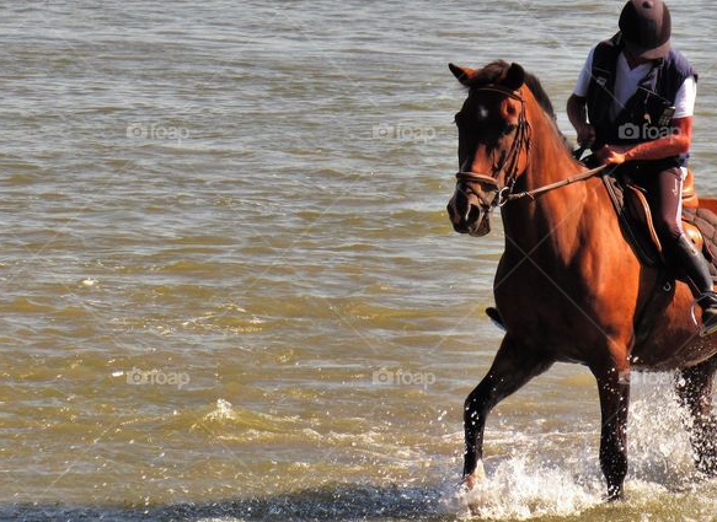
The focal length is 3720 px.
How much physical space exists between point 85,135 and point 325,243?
5.86 meters

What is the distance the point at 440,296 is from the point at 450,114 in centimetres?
950

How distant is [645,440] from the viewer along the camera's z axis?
2111 cm

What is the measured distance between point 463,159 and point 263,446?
14.8 ft

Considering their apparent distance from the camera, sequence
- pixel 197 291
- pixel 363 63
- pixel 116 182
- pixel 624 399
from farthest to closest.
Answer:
pixel 363 63, pixel 116 182, pixel 197 291, pixel 624 399

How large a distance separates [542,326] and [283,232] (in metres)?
11.3

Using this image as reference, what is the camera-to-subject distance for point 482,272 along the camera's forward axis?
28001mm

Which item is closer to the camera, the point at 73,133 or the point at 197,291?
the point at 197,291

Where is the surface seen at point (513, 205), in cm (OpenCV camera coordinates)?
(73, -26, 1763)

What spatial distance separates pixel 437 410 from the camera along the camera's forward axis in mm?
22470

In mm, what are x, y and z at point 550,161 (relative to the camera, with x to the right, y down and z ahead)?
(912, -474, 17677)

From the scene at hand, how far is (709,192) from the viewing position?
3192cm

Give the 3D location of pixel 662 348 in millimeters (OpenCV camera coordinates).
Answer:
(1551, 446, 18987)

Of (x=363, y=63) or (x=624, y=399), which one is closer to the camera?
(x=624, y=399)

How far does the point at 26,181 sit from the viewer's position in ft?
104

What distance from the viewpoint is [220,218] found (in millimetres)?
29959

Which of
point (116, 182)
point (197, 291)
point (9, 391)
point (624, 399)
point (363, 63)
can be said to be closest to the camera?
point (624, 399)

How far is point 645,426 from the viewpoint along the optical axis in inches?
838

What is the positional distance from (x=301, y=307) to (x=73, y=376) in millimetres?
3241

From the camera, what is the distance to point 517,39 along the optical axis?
40.4 metres

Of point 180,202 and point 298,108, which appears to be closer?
point 180,202

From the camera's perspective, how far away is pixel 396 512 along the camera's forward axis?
1902cm

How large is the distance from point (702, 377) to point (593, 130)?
2.14m
